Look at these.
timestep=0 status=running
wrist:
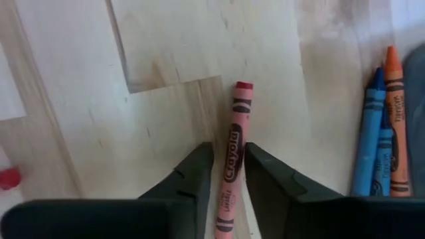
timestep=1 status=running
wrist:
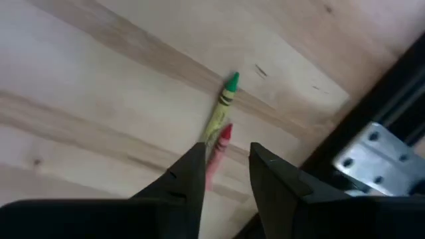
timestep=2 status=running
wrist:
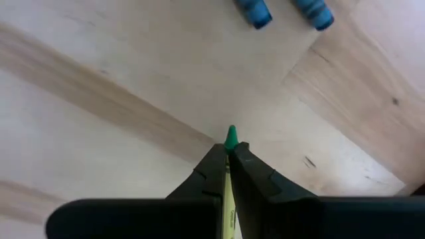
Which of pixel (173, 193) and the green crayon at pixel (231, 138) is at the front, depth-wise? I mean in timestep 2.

pixel (173, 193)

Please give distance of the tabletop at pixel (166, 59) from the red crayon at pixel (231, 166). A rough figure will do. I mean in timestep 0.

6 centimeters

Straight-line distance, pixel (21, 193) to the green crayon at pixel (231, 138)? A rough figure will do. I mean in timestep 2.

12 centimeters

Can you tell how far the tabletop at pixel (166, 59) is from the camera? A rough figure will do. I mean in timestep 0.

10 centimeters

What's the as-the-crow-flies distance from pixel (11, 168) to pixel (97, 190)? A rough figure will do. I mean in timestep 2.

4 centimeters

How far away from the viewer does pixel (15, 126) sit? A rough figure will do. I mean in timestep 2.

10 centimeters

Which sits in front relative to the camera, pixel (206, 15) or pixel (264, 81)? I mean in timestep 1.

pixel (206, 15)

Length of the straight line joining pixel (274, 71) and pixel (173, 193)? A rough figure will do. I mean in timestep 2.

8 centimeters

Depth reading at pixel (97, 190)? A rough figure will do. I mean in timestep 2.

12 centimeters

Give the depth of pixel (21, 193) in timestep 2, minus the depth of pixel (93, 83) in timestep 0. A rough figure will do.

2 centimeters

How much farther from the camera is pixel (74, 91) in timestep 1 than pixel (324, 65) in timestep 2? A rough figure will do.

3 centimeters

